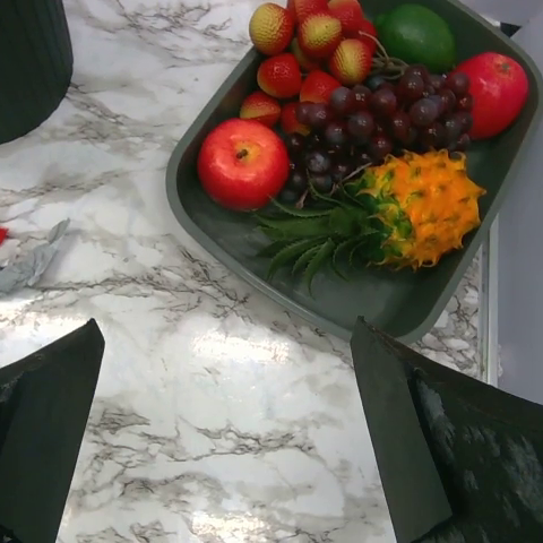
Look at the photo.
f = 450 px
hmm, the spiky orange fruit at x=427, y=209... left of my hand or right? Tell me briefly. Right, judging by the image.
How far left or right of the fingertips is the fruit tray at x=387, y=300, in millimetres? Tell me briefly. Looks like 142 millimetres right.
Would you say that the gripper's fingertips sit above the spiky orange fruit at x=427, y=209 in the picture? No.
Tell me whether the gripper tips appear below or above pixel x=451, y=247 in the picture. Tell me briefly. The gripper tips appear below pixel x=451, y=247 in the picture.
